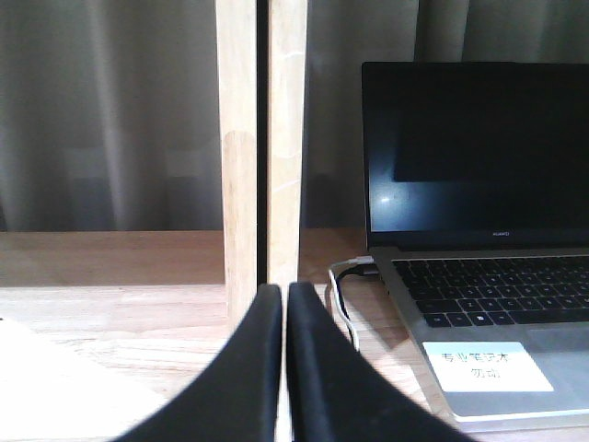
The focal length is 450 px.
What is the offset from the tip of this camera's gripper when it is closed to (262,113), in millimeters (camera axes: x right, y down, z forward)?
(-11, -74, 113)

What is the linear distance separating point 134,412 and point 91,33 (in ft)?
1.449

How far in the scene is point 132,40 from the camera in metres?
0.557

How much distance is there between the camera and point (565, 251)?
19.86 inches

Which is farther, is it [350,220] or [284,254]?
[350,220]

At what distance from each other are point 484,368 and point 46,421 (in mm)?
303

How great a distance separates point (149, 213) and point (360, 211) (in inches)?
11.26

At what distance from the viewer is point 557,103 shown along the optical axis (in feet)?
1.633

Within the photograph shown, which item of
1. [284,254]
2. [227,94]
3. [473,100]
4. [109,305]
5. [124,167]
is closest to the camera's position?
[227,94]

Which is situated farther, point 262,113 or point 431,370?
point 431,370

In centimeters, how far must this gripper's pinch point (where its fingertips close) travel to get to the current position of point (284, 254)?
13.4

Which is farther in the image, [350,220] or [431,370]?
[350,220]

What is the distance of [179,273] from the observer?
469 mm

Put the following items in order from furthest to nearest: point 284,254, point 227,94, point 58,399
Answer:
point 58,399, point 284,254, point 227,94

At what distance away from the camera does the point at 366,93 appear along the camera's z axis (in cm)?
48.3

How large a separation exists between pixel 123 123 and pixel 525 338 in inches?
19.67

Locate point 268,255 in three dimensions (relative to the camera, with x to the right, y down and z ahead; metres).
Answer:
(-0.008, 0.031, 0.257)

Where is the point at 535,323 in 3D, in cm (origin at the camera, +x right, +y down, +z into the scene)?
(21.1, 10.4, 38.5)

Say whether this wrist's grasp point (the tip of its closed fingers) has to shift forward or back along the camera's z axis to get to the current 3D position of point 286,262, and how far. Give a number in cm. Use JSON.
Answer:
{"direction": "forward", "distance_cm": 13.6}

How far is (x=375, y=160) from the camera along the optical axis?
0.500 metres

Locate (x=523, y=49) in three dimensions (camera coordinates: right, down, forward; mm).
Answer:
(287, -180, 550)

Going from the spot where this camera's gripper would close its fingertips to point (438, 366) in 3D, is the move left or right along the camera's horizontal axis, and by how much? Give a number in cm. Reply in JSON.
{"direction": "right", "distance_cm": 11.4}

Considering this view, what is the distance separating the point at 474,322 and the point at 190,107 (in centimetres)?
41.0

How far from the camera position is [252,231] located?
0.247 meters

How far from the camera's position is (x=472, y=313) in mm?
396

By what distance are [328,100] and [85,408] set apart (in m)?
0.422

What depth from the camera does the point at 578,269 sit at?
470 millimetres
